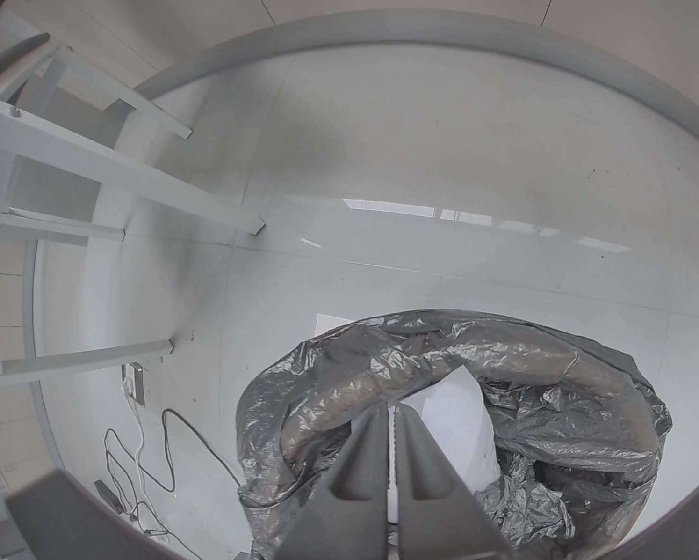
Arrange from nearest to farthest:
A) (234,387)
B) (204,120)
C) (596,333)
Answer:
1. (596,333)
2. (234,387)
3. (204,120)

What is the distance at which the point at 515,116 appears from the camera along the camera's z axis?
29.8 centimetres

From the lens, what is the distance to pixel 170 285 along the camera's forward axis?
0.47 meters

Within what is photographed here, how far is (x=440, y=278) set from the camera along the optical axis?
32.2 centimetres

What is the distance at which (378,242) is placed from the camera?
0.35 meters

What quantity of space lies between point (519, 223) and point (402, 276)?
0.623 ft

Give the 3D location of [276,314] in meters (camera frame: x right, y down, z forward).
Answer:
(-0.118, 0.056, 0.388)

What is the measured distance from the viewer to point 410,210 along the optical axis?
0.34m

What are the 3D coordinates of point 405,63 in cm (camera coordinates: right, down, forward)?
(9.2, -41.1, 35.7)

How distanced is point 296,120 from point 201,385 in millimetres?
540

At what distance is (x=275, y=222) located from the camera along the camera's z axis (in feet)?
1.31

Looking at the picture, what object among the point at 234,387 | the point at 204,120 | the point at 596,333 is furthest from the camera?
the point at 204,120

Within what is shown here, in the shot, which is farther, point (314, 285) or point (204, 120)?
point (204, 120)

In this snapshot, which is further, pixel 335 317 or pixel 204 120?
pixel 204 120

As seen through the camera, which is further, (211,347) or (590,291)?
(211,347)

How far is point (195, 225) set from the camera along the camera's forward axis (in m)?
0.46

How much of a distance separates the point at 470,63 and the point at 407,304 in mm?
463

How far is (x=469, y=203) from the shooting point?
31.5cm

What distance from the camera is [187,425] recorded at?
44.0 cm

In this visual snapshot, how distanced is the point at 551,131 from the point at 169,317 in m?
0.81

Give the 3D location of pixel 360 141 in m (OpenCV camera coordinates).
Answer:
(0.013, -0.228, 0.369)

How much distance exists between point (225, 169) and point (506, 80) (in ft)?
1.86

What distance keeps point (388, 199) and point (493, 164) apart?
0.17m
